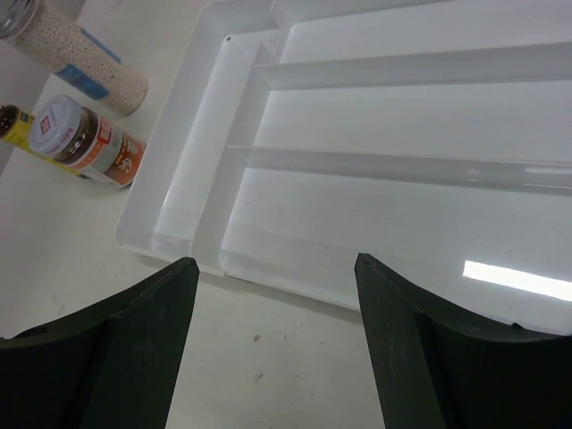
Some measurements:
What is the distance that the fingertips are from the tiny brown yellow-labelled bottle? Tell me briefly.
About 35.5 centimeters.

